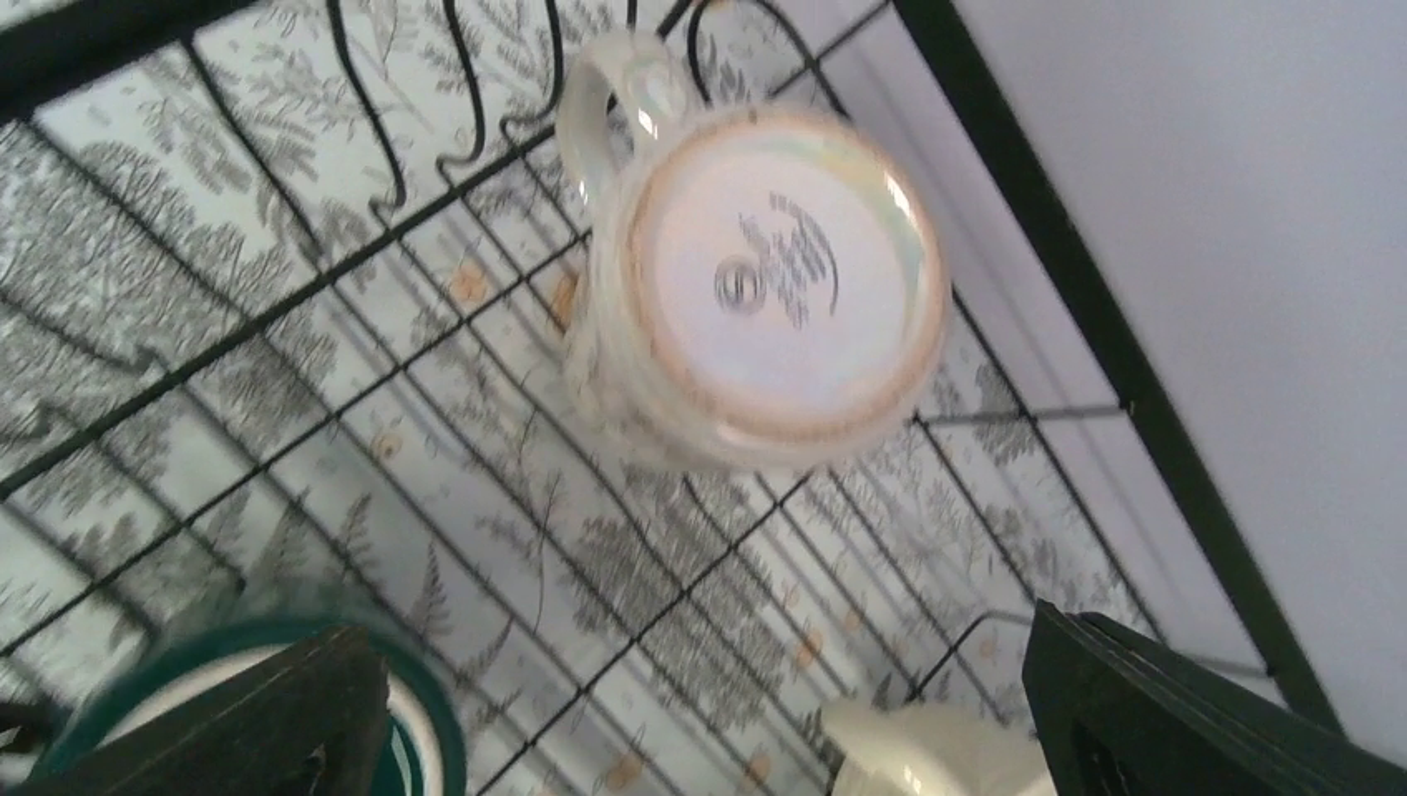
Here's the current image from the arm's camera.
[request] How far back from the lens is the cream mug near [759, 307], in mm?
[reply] Looks like 159 millimetres.
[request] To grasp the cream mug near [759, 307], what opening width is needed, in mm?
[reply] Just about 81 millimetres.
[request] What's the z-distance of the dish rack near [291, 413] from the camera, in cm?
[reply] It's 24.6 centimetres away.
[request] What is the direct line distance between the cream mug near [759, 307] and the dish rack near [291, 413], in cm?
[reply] It's about 18.1 centimetres.
